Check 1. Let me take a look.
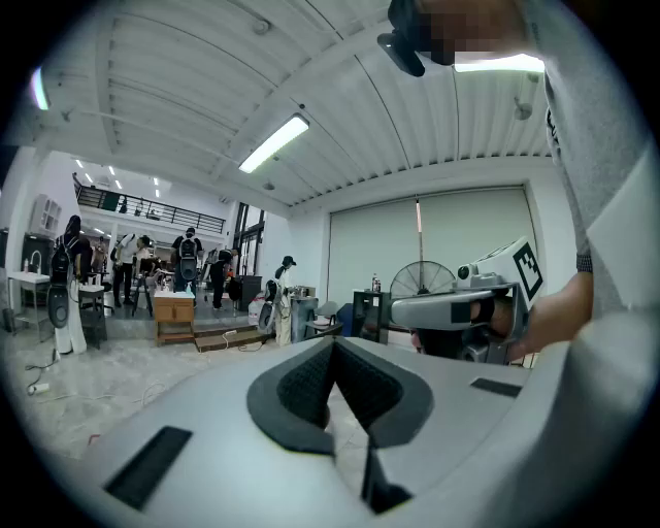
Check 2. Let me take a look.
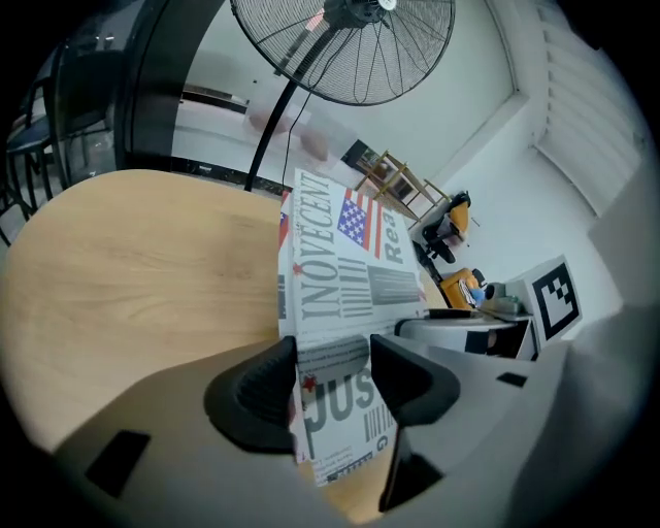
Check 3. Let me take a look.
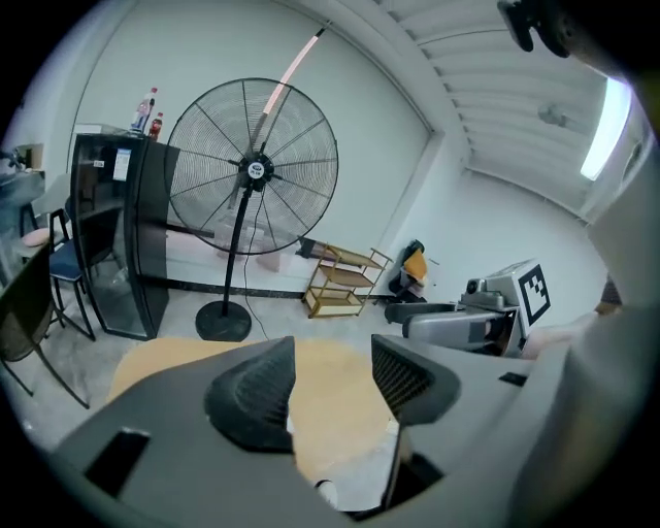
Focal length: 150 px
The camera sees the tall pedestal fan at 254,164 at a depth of fifty-one centimetres.
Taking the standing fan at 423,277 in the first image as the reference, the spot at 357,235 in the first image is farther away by one hundred twenty-seven centimetres.
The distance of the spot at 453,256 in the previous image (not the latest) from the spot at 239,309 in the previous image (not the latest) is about two hundred thirty-seven centimetres.
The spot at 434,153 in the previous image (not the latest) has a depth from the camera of one hundred seventeen centimetres.
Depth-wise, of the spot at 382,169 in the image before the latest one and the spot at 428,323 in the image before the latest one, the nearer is the spot at 428,323 in the image before the latest one.
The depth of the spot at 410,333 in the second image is eleven centimetres.
